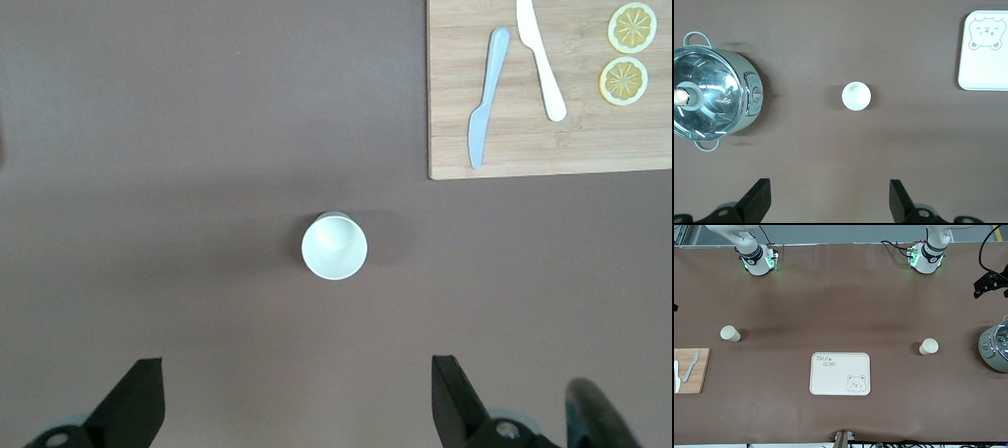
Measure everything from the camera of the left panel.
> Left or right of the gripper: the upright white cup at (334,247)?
Right.
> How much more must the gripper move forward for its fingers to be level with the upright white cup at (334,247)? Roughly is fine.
43 centimetres.
